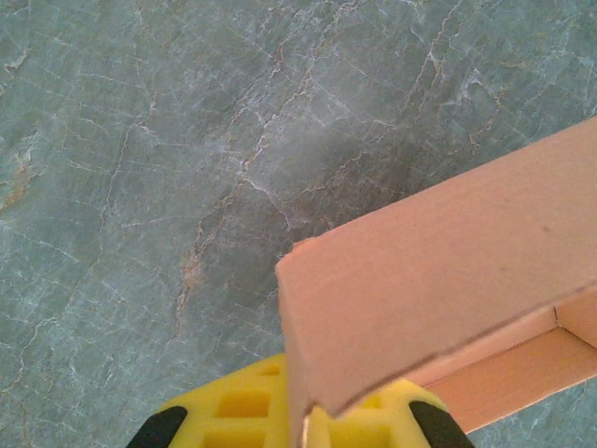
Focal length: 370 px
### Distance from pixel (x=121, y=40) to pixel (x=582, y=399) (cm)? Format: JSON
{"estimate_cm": 37.5}

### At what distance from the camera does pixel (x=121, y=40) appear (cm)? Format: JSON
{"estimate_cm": 19.7}

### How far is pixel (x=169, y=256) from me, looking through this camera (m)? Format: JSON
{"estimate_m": 0.205}

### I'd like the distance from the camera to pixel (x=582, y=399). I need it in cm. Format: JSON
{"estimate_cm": 25.6}

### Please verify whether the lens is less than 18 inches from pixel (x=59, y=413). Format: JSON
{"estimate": true}

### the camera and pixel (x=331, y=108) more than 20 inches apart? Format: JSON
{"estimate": false}

